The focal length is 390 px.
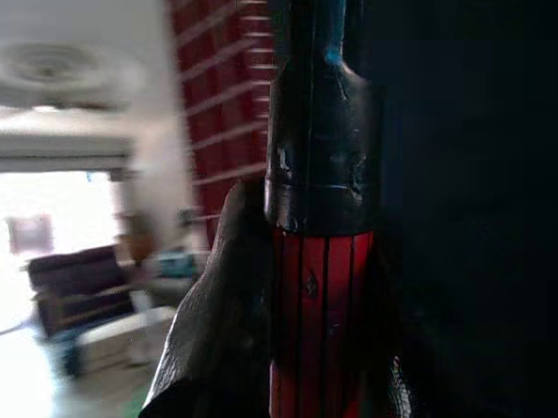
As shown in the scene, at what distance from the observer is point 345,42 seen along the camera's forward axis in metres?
0.06

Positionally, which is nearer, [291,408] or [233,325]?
[233,325]

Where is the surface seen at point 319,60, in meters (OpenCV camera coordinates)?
(0.007, -0.025, 0.063)

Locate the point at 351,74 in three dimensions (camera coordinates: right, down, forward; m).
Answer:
(0.012, -0.022, 0.063)

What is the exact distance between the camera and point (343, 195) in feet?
0.22

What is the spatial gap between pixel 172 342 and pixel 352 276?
33 mm

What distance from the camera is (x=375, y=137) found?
6.8 cm

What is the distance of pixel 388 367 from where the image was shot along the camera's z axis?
6.6 centimetres

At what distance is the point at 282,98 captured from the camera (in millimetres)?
67

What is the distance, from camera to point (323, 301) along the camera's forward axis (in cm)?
7.0

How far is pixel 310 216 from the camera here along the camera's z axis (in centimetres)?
6.7

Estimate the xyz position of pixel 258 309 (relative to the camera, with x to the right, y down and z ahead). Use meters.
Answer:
(-0.003, 0.016, 0.061)

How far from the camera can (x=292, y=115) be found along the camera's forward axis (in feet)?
0.22

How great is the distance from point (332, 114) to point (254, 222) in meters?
0.03

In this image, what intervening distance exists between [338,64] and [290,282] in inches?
1.54

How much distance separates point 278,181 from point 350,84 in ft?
0.07

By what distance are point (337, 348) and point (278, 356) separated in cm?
1.2

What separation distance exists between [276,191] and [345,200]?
0.042 feet

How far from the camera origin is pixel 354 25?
66mm
